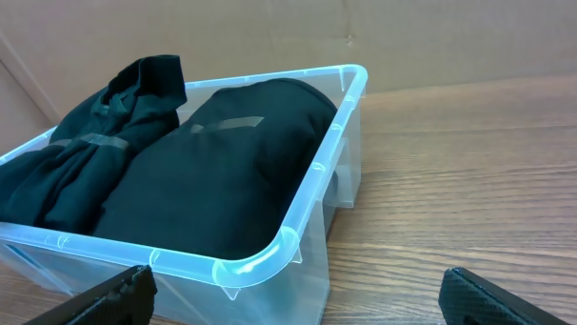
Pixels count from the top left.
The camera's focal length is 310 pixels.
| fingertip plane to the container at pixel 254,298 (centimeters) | 5.8 |
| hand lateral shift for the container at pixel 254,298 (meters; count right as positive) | -0.025 |
